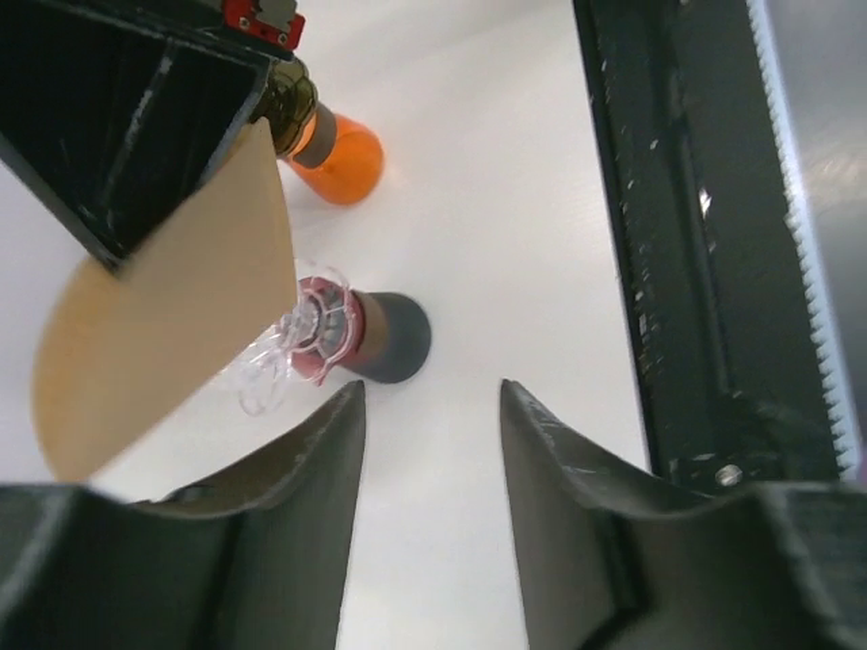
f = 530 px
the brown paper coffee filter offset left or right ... 8.4 cm to the left
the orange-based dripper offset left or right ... 9.2 cm to the left
